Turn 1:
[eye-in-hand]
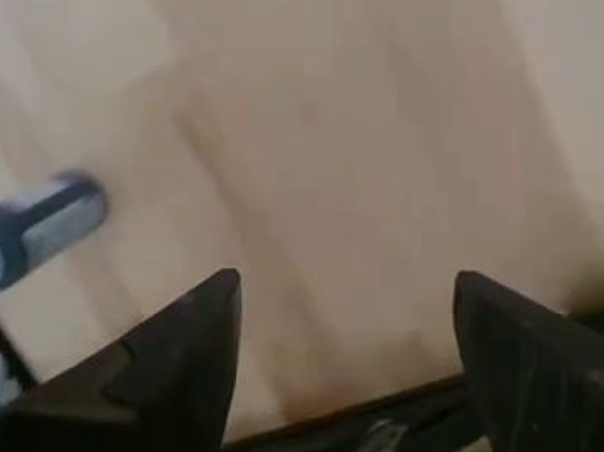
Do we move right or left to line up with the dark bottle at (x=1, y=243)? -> left
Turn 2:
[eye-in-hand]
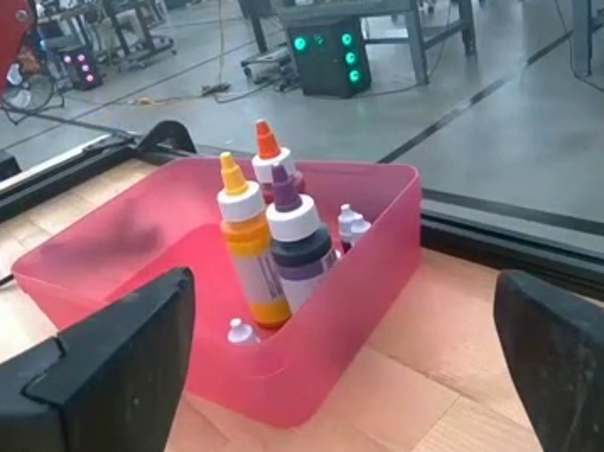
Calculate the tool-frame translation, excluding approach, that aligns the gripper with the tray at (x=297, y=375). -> left by 0.5in, down by 4.8in
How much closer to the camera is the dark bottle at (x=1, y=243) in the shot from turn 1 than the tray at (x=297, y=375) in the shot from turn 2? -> 2.7in
